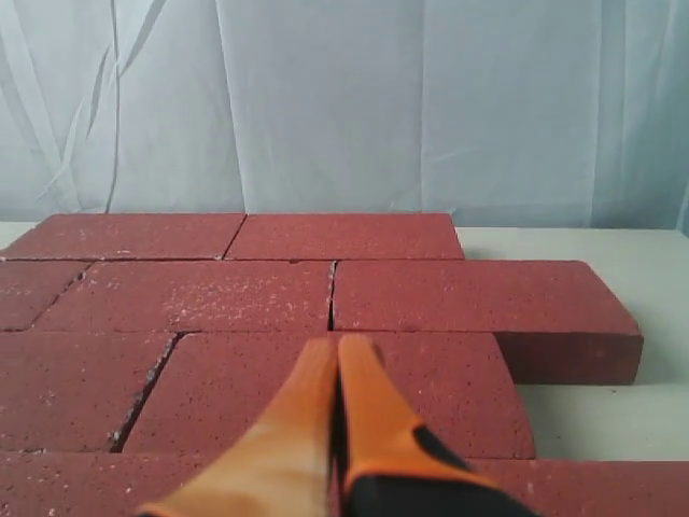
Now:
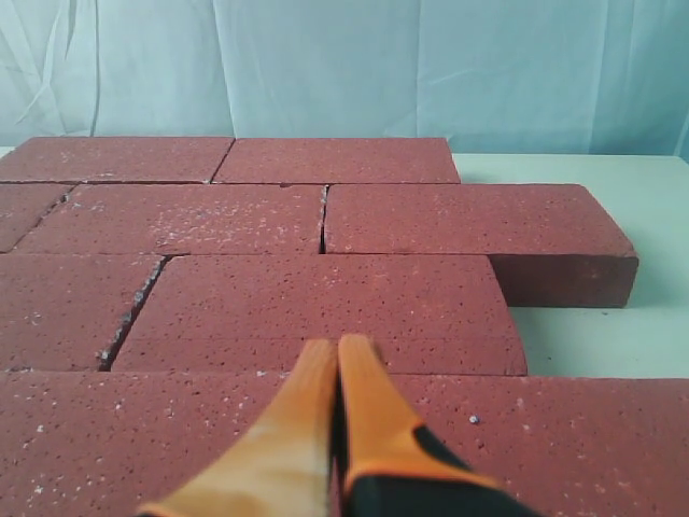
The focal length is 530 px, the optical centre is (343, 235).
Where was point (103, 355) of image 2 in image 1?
[115, 436]
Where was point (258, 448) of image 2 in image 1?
on the gripper
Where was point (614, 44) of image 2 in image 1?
[607, 126]
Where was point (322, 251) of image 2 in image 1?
[330, 328]
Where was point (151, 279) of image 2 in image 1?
[163, 357]
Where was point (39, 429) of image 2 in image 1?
[50, 512]
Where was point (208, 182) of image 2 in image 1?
[220, 258]
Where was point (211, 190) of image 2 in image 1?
[223, 266]
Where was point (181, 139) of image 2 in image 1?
[195, 216]
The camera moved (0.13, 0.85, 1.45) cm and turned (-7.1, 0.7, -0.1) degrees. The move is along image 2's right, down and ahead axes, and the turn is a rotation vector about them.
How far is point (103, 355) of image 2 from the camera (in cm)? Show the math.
In image 1: (115, 436)
Lens distortion: small
Without the rotation = (115, 436) rotated by (7.1, -0.7, 0.1) degrees = (116, 364)
Disparity in x = 116 - 103 = 13 px
Pixels from centre = 116 - 343 = -227 px
Depth = (focal length * move right - pixels from centre * move ahead) / disparity = (530 * 0.13 - (-227) * 1.45) / 13 = (68.9 - (-329.15)) / 13 = 398.05 / 13 = 30.6 cm
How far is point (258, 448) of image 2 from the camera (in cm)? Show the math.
In image 1: it moves with the camera, so can't triangulate
Depth by eye: about 7.3 cm
